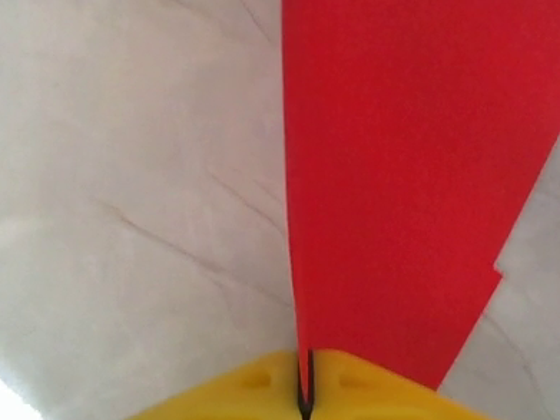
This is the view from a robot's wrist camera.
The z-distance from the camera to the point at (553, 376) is 113 millimetres.
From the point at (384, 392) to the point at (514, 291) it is 53 millimetres.
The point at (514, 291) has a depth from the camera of 115 millimetres.
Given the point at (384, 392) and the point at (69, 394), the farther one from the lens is the point at (69, 394).
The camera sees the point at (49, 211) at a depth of 118 millimetres.
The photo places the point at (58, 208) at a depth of 118 millimetres.
